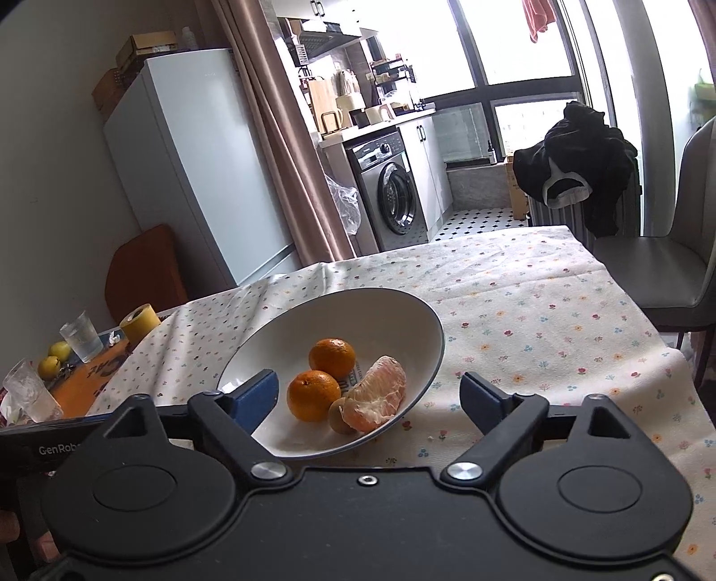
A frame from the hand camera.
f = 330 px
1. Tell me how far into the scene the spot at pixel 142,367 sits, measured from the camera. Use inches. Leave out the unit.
17.0
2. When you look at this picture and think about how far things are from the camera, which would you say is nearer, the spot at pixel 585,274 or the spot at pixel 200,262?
spot at pixel 585,274
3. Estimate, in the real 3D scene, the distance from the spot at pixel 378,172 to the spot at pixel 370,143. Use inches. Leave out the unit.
6.8
